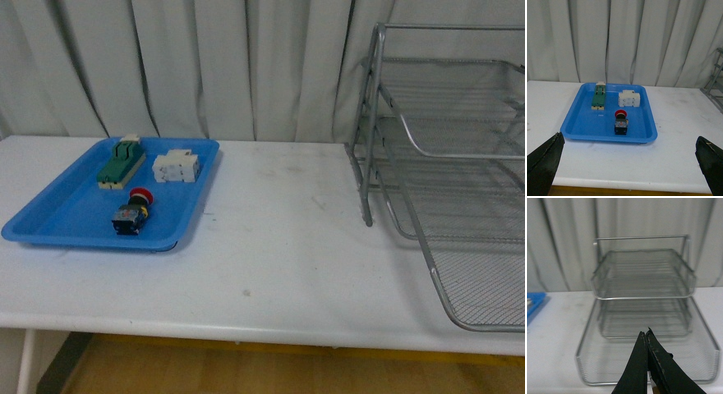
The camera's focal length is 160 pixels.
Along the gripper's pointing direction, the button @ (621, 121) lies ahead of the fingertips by 31 centimeters.
